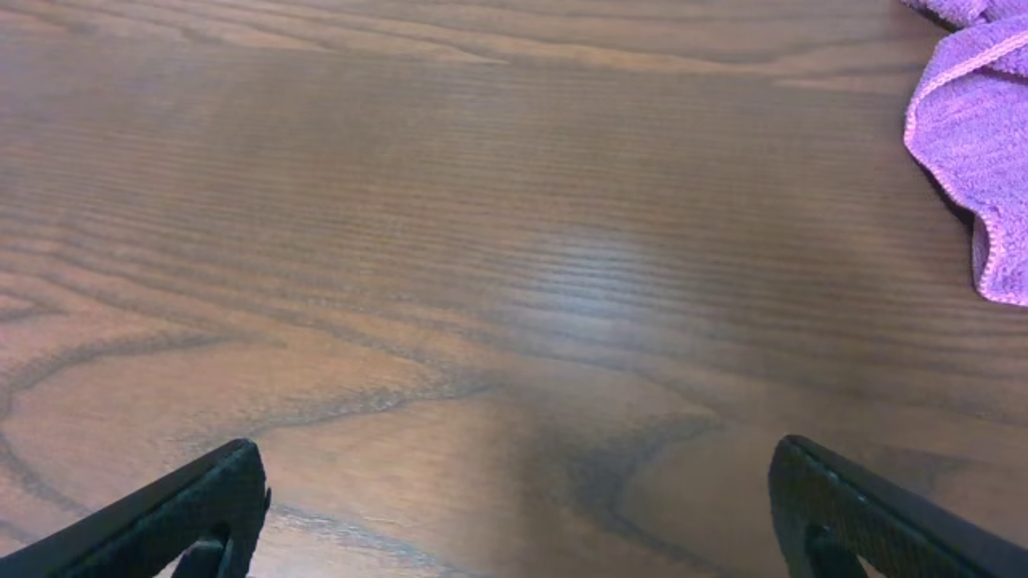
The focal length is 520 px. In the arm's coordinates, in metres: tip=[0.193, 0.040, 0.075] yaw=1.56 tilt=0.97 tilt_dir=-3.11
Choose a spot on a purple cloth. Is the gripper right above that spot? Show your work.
Purple cloth: pixel (966, 137)
Where the gripper would land: (528, 532)
Gap right in the picture ≈ 0.193 m
Gap up in the picture ≈ 0.154 m
Picture right, in the arm's axes = (cos(yaw), sin(yaw)) = (cos(1.56), sin(1.56)) = (0.011, 1.000)
Picture up, in the arm's axes = (-sin(yaw), cos(yaw)) = (-1.000, 0.011)
Move = gap right × picture right + gap up × picture up = 0.193 × (0.011, 1.000) + 0.154 × (-1.000, 0.011) = (-0.152, 0.195) m
Goal = tip + move = (0.193, 0.040) + (-0.152, 0.195) = (0.041, 0.235) m
Distance to move = √((-0.152)² + 0.195²) = 0.247 m
Lined up (within 0.02 m)? 0.247 ≥ 0.02, so no
